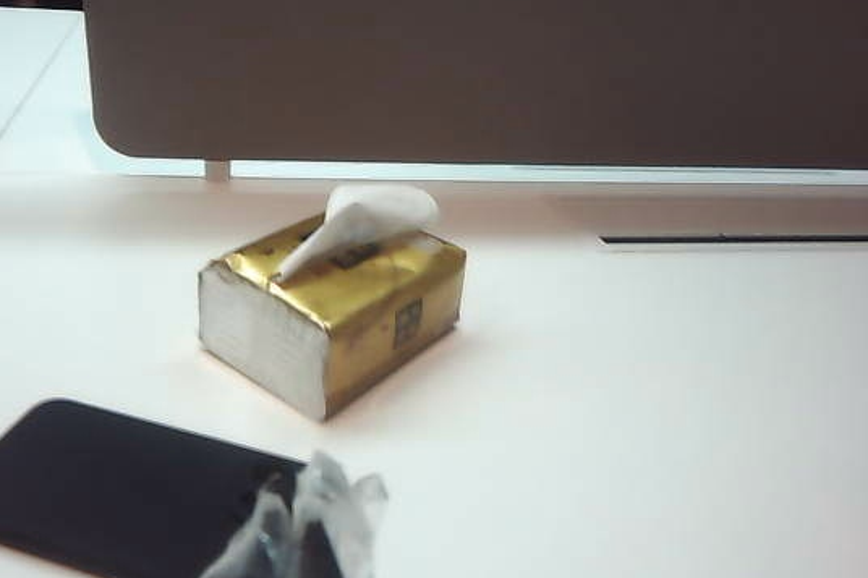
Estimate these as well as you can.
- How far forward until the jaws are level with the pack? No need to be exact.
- around 247 mm
